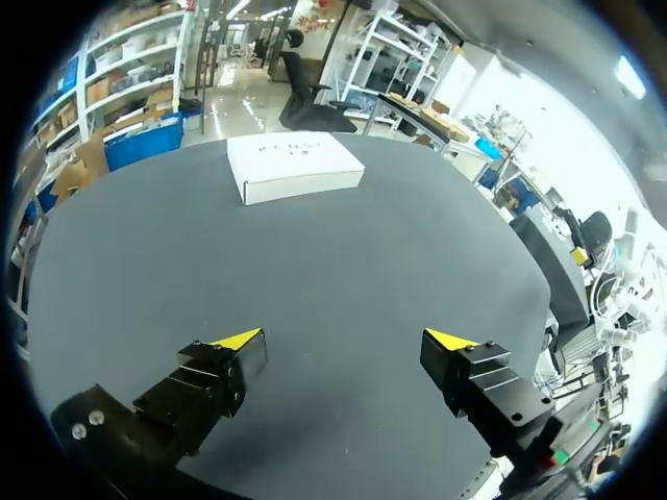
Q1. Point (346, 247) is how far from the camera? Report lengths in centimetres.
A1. That's 28.4 cm.

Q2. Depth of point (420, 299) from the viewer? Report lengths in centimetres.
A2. It's roughly 27.1 cm from the lens.

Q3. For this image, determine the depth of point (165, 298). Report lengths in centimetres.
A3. About 16.9 cm.

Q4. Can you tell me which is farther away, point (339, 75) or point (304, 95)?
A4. Point (339, 75) is deeper.

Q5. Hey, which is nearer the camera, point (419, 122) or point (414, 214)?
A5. It's point (414, 214).

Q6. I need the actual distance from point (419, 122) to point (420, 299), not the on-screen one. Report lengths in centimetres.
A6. Roughly 142.1 cm in a straight line.

